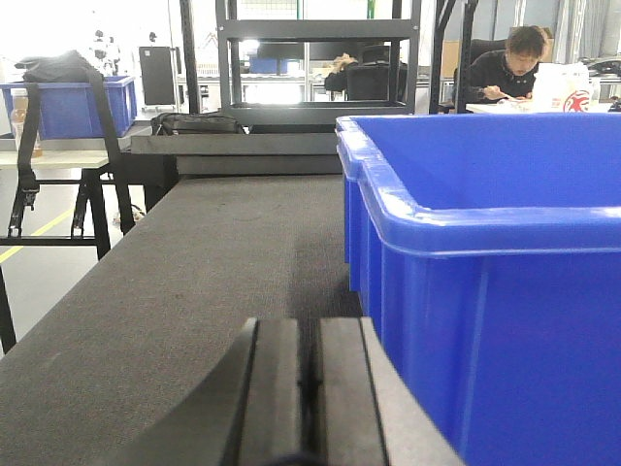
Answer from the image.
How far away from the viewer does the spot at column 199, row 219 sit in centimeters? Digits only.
74.4
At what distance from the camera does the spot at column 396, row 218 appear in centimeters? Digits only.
20.4
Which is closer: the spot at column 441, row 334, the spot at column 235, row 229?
spot at column 441, row 334
